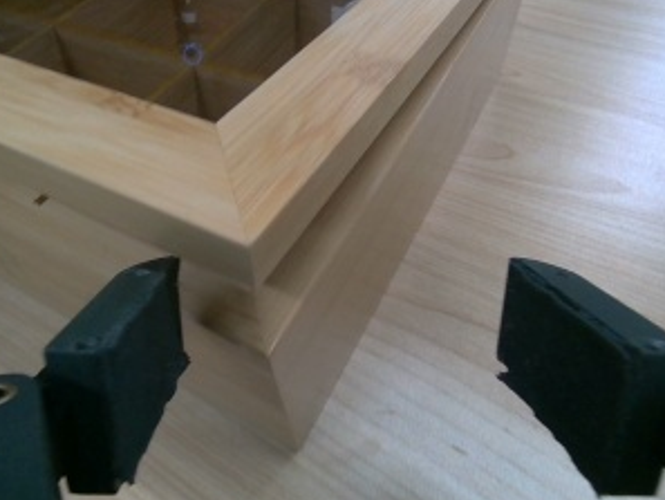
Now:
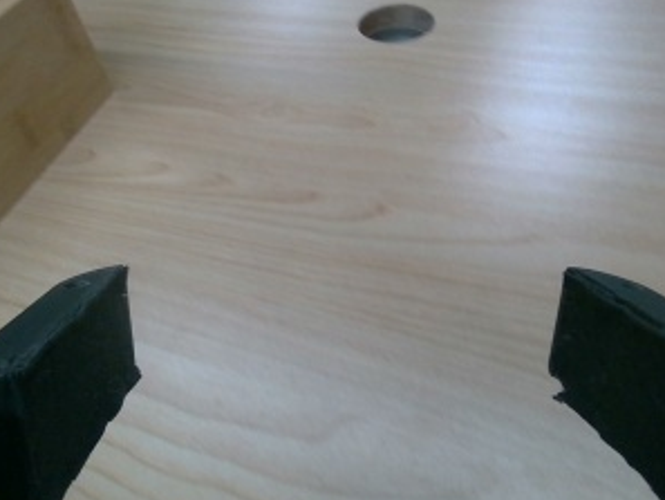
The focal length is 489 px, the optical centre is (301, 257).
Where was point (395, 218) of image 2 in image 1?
out of view
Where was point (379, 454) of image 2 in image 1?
out of view
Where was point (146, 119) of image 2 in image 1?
[565, 119]
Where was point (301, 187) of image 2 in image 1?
out of view
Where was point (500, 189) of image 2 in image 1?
out of view
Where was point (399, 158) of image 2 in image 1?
out of view
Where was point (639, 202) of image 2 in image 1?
out of view
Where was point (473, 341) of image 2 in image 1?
out of view
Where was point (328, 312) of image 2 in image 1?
out of view
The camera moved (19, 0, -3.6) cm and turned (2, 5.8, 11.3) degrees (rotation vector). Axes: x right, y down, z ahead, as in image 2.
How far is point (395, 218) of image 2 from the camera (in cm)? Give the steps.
Match in image 1: out of view, so can't triangulate
Depth ~ 22.5 cm
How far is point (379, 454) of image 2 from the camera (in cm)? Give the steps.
Match in image 1: out of view, so can't triangulate
Depth ~ 16.5 cm
